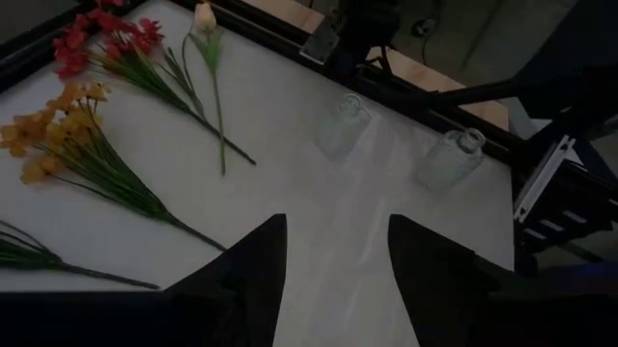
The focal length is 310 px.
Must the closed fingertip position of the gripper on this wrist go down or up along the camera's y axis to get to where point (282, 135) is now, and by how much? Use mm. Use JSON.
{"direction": "up", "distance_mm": 81}

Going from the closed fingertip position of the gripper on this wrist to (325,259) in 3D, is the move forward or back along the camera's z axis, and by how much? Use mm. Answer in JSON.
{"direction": "forward", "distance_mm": 280}

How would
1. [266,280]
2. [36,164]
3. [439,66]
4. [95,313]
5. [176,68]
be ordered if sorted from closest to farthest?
[95,313]
[266,280]
[36,164]
[176,68]
[439,66]

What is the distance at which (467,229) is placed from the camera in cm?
47.7

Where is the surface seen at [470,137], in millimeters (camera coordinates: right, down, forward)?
(218, -53, 426)

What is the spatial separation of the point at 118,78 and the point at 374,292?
0.460 m

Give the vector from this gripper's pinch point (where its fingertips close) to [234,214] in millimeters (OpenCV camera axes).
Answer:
(-106, 28, 277)

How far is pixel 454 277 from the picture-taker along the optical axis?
0.065 m

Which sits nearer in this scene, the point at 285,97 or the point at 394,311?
the point at 394,311

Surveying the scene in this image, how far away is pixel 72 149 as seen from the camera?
1.132 feet

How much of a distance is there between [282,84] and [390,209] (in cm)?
27.5

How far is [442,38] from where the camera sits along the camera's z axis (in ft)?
8.548

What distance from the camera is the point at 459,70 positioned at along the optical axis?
7.829 feet

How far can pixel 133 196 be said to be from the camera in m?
0.349

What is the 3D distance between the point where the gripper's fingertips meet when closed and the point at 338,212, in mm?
324

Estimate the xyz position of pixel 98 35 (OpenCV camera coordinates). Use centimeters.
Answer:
(-32.7, -21.7, 47.4)

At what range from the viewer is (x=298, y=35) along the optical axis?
23.31 inches

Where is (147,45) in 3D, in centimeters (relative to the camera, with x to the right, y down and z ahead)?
(-24.9, -19.8, 47.0)

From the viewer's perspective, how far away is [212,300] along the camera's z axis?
0.155 ft

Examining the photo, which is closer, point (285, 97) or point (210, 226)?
point (210, 226)

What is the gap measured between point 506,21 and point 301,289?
12.477 feet

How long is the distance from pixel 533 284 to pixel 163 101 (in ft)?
1.576

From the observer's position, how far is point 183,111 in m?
0.447

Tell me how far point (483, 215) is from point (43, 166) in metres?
0.594

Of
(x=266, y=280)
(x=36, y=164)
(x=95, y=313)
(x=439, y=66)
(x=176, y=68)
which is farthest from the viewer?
(x=439, y=66)

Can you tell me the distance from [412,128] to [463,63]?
2317mm

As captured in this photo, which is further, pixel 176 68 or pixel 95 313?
pixel 176 68
